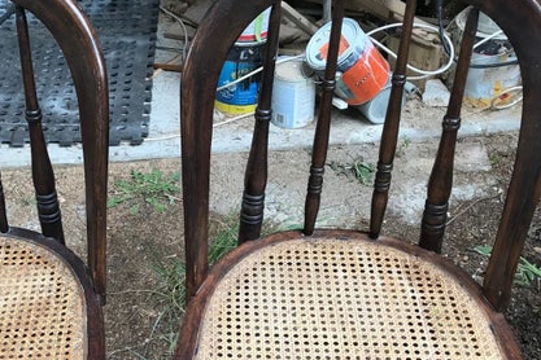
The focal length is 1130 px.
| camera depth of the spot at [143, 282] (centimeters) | 178.1 |
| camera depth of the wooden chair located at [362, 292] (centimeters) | 133.9 |
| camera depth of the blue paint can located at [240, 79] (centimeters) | 202.7 |
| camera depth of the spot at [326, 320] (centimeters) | 131.3 |
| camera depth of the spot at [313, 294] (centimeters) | 133.9 |
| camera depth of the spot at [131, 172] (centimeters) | 198.0 |
